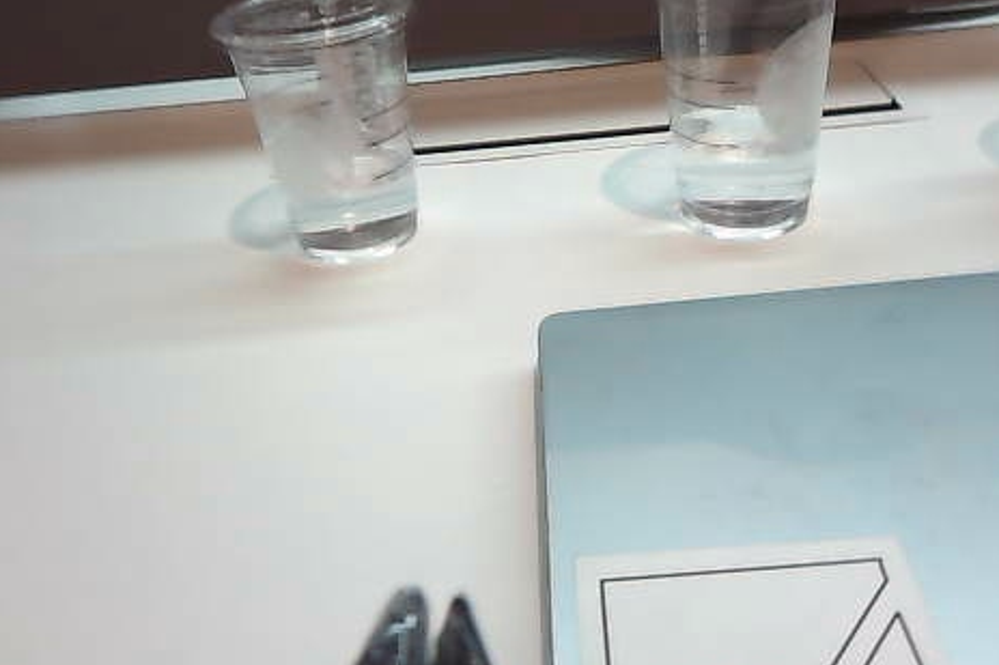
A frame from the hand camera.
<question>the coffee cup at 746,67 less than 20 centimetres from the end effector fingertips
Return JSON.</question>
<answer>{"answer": false}</answer>
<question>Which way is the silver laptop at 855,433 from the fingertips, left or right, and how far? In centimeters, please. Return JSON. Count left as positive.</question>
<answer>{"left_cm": -11.3}</answer>
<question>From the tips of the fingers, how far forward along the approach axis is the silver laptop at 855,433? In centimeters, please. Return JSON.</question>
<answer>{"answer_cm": 18.2}</answer>
